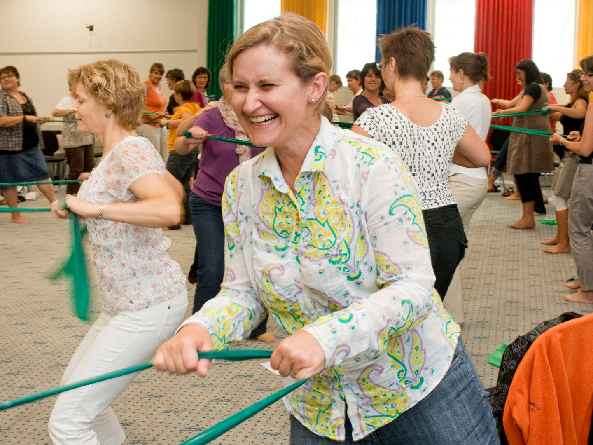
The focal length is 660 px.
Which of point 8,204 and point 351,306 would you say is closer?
point 351,306

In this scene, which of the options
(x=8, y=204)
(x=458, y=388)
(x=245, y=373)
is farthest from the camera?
(x=8, y=204)

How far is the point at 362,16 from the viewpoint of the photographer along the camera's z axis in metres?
12.2

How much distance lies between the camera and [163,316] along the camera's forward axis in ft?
7.03

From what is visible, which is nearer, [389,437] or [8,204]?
[389,437]

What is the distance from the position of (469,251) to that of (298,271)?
5.61 metres

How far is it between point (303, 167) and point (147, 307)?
107cm

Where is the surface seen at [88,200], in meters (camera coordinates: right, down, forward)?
(-0.67, -0.07, 2.15)

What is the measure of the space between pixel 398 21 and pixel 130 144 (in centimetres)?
1047

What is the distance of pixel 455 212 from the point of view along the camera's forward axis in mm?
2831

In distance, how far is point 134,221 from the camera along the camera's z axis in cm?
200

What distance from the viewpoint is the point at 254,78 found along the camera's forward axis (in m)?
1.18

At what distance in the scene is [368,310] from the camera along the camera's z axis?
111 centimetres

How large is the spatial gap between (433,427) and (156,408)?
2.13 meters

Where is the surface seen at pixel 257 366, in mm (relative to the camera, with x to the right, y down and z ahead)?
(-217, 796, 3680)

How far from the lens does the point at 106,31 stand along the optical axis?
1287 centimetres

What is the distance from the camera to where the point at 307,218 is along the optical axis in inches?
48.1

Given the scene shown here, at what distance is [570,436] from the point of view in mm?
2095

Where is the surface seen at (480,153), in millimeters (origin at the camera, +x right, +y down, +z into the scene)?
(798, -299, 2864)

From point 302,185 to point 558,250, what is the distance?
18.7ft

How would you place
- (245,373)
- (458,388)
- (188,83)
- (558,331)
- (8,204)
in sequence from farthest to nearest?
(8,204) → (188,83) → (245,373) → (558,331) → (458,388)

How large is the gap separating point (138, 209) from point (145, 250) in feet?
0.62

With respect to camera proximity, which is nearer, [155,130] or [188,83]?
[188,83]
